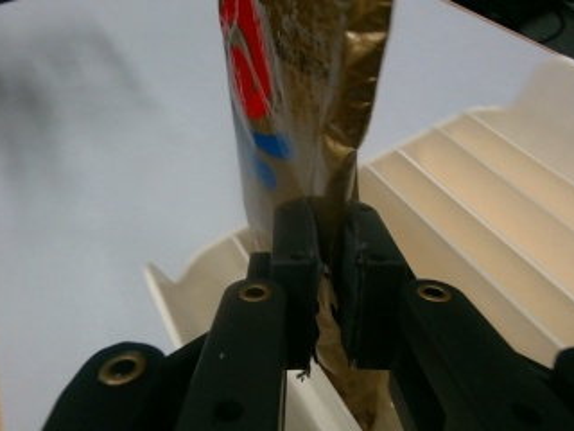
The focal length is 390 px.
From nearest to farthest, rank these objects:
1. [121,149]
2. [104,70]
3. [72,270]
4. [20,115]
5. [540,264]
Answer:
[540,264] < [72,270] < [121,149] < [20,115] < [104,70]

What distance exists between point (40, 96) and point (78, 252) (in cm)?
20.7

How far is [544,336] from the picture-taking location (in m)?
0.150

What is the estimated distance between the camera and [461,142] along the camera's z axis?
0.222m

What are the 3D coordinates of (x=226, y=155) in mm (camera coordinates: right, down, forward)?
(-48, -48, 309)

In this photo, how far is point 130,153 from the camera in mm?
319

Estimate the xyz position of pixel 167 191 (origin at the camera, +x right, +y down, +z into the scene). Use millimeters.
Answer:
(-89, -18, 291)

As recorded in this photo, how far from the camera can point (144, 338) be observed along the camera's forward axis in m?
0.223

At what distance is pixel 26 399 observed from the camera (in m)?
0.206

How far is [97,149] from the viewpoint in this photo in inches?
12.71

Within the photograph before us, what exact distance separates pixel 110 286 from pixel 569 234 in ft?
0.832

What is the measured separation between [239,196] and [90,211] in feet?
0.361

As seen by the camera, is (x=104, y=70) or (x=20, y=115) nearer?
(x=20, y=115)

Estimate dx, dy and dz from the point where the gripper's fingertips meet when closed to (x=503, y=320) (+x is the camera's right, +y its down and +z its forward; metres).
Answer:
(0.081, 0.037, 0.048)

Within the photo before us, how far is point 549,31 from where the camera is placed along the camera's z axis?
4.968 feet

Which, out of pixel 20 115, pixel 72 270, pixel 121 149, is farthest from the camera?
pixel 20 115

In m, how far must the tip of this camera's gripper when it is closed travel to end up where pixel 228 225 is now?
0.163

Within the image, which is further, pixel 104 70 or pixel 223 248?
pixel 104 70

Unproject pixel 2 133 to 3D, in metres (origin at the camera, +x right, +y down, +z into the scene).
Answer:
(-0.255, -0.073, 0.343)

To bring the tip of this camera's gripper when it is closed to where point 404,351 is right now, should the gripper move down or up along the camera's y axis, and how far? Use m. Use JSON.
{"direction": "down", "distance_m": 0.019}

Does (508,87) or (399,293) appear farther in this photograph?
(508,87)

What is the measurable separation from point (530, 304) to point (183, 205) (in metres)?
0.216

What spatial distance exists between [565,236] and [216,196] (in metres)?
0.210

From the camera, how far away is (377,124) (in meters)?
0.320

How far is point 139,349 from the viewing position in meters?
0.060

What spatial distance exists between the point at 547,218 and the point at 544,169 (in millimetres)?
28

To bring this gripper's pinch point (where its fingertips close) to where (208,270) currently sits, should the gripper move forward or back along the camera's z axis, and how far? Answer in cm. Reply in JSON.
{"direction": "forward", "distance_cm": 8.4}
